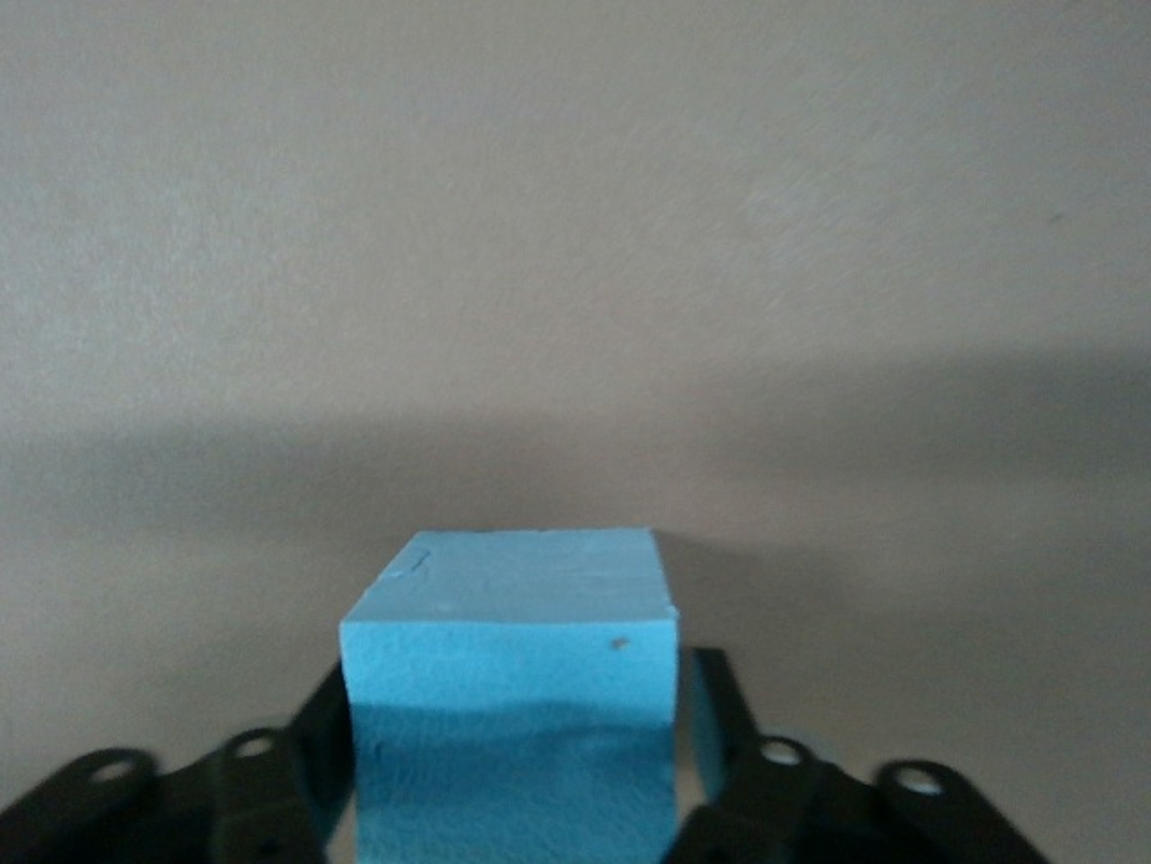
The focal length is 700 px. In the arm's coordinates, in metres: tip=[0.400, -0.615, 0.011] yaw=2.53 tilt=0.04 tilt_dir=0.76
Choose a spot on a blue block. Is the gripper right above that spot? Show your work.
Blue block: at (513, 630)
Going straight down, the gripper lands at: (537, 703)
Gap right in the image ≈ -0.001 m
Gap up in the image ≈ 0.034 m
Image right, in the arm's axes = (cos(yaw), sin(yaw)) = (cos(2.53), sin(2.53)) = (-0.819, 0.574)
Image up, in the arm's axes = (-sin(yaw), cos(yaw)) = (-0.574, -0.819)
Move = gap right · image right + gap up · image up = -0.001 · (-0.819, 0.574) + 0.034 · (-0.574, -0.819) = (-0.019, -0.028) m
Target = tip + move = (0.400, -0.615) + (-0.019, -0.028) = (0.381, -0.643) m
Distance to move = √((-0.019)² + (-0.028)²) = 0.034 m
Lined up (within 0.02 m)? 0.034 ≥ 0.02, so no
